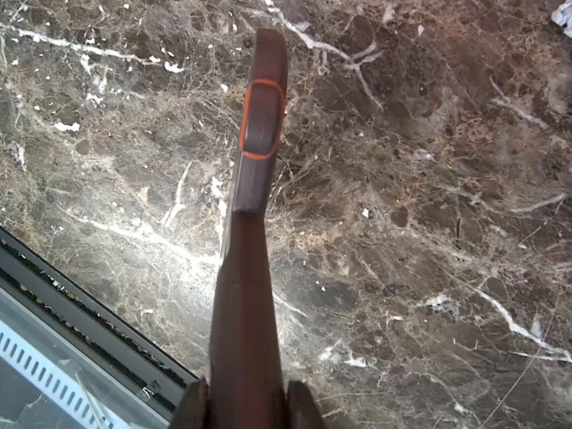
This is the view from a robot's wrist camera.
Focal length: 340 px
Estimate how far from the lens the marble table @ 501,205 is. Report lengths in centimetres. 32.4 centimetres.
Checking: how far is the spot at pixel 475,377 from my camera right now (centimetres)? 33.8 centimetres.
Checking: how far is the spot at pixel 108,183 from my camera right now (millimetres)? 351 millimetres.
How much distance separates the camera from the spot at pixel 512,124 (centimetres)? 31.9 centimetres.
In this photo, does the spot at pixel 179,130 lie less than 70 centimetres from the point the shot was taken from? Yep.
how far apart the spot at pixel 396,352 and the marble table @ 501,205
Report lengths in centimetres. 15.4 centimetres.
